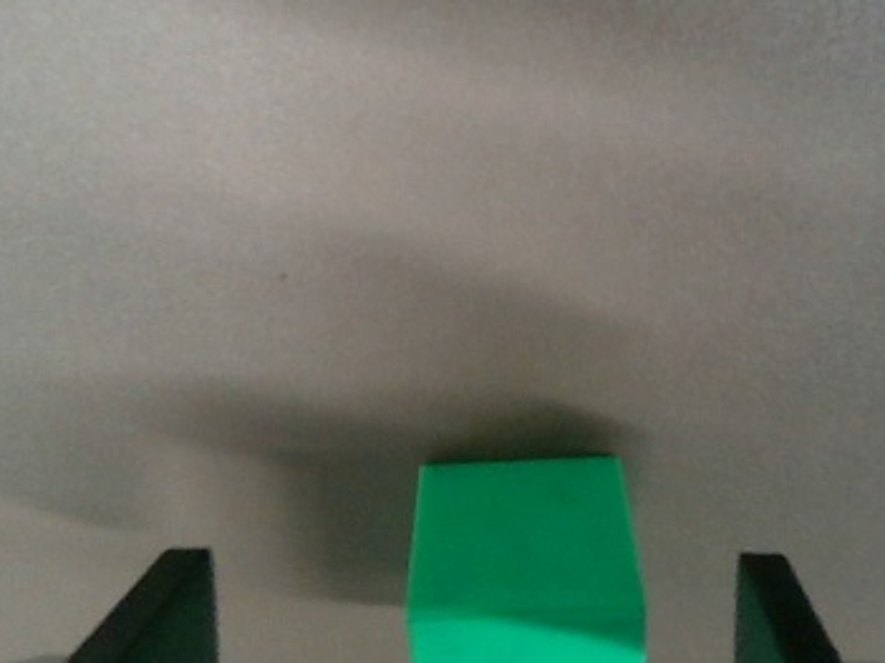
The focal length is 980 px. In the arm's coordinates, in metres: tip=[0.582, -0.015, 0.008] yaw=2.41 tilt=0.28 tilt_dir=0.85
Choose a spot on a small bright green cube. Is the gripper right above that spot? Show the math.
Small bright green cube: at (525, 606)
Spot straight below the gripper: (474, 621)
Offset right in the image: about 0.009 m
Offset up in the image: about 0.019 m
Image right, in the arm's axes = (cos(yaw), sin(yaw)) = (cos(2.41), sin(2.41)) = (-0.744, 0.668)
Image up, in the arm's axes = (-sin(yaw), cos(yaw)) = (-0.668, -0.744)
Move = offset right * image right + offset up * image up = 0.009 * (-0.744, 0.668) + 0.019 * (-0.668, -0.744) = (-0.019, -0.008) m
Target = tip + move = (0.582, -0.015) + (-0.019, -0.008) = (0.563, -0.023) m
Distance to move = sqrt((-0.019)^2 + (-0.008)^2) = 0.021 m
Lined up (within 0.02 m)? 0.021 >= 0.02, so no
